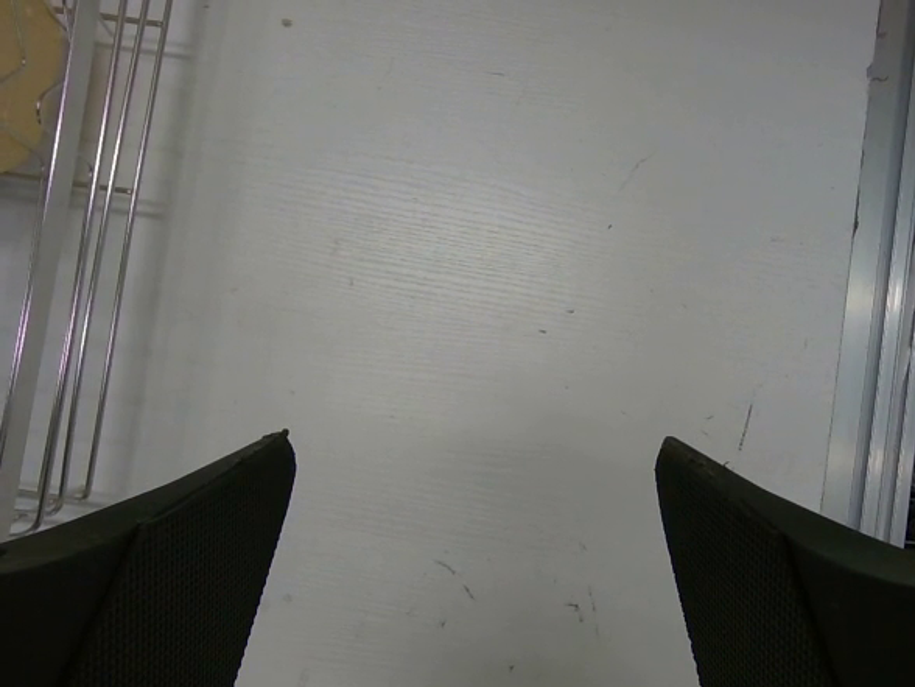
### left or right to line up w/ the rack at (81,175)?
Left!

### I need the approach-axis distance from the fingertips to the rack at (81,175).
10.8 inches.

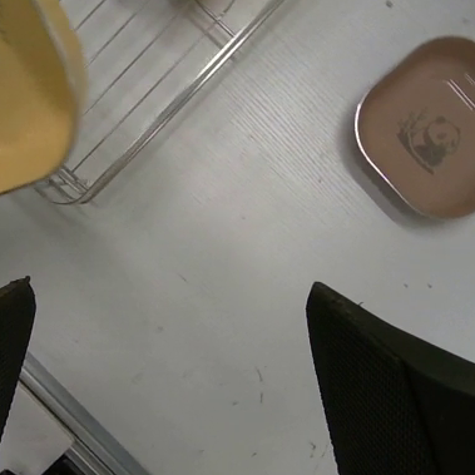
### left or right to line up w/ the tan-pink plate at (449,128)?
Right!

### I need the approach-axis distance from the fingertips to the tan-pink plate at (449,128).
11.2 inches.

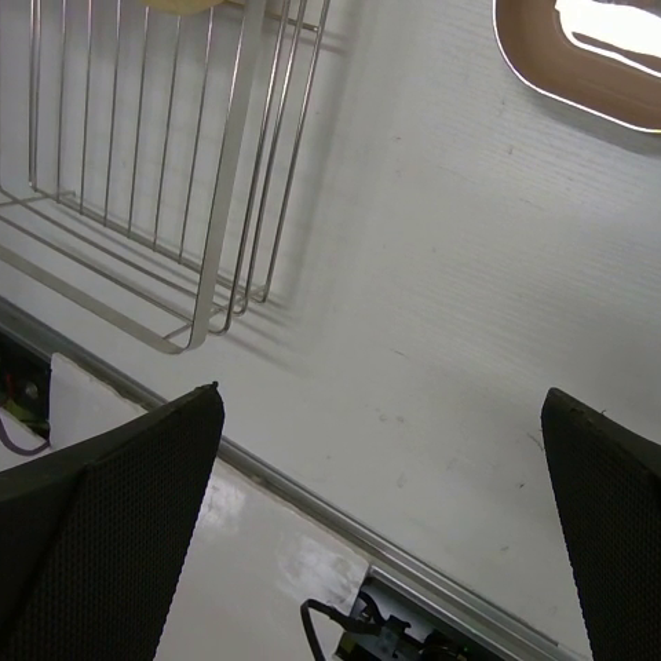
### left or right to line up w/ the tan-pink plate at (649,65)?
Right!

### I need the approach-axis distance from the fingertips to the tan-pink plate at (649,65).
8.3 inches.

